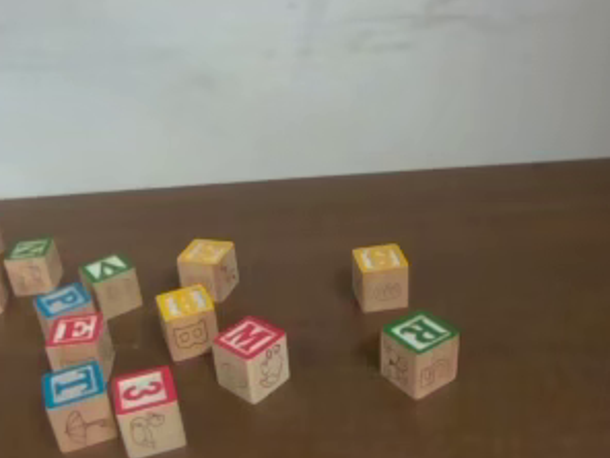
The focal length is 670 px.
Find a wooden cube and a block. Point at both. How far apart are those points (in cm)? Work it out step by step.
Wooden cube: pixel (252, 362), depth ≈ 35.2 cm
Block: pixel (421, 339), depth ≈ 34.7 cm
Offset across the image ≈ 8.9 cm
Depth offset = 35.2 - 34.7 = 0.5 cm
Straight-line distance = √(offset across the image² + depth offset²) = √(8.9² + 0.5²) = 8.9 cm
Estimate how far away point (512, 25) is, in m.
0.550
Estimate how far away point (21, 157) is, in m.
0.632
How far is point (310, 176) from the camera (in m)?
0.627
